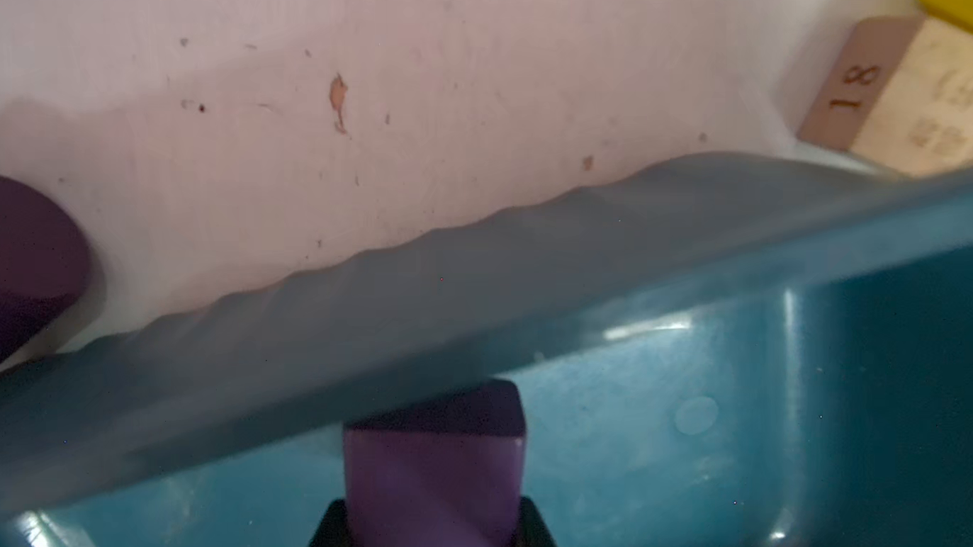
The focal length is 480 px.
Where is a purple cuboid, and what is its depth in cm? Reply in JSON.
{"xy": [431, 457], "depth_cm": 7.7}
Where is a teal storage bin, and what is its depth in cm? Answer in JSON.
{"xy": [796, 351], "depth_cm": 12.5}
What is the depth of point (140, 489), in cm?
13.4
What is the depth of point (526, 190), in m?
0.108
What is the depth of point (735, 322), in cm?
12.3
